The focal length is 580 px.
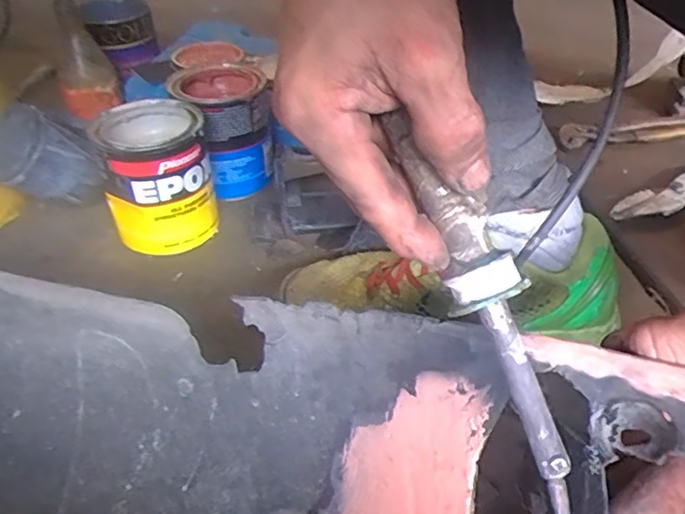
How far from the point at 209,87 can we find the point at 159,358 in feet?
1.251

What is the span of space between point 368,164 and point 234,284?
0.355 meters

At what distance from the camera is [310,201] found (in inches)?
23.44

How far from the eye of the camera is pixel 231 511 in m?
0.329

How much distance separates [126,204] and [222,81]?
0.192 metres

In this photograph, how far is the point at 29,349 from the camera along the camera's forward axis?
406mm

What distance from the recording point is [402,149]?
0.233m

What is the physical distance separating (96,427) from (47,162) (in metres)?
0.283

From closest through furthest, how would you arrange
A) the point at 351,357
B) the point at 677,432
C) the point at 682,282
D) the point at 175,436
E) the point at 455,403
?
the point at 677,432
the point at 455,403
the point at 351,357
the point at 175,436
the point at 682,282

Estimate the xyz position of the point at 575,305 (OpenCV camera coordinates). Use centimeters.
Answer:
(16.9, 3.5, 42.2)

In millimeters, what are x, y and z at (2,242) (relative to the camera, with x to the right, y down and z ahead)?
(-337, -15, 578)

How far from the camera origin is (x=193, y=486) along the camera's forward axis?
344mm

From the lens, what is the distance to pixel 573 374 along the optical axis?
9.47 inches

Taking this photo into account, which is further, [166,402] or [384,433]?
[166,402]

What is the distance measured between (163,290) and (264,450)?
25.0cm

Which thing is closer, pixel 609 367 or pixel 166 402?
pixel 609 367

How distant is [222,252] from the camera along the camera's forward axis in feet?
1.884

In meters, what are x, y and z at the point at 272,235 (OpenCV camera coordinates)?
(-0.071, -0.022, 0.586)

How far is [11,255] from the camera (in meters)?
0.567

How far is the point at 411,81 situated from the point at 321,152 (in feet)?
0.129

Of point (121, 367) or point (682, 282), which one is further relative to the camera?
point (682, 282)

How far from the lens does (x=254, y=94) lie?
0.605m

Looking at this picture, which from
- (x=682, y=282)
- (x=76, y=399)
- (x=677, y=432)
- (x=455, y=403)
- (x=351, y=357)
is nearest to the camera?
(x=677, y=432)
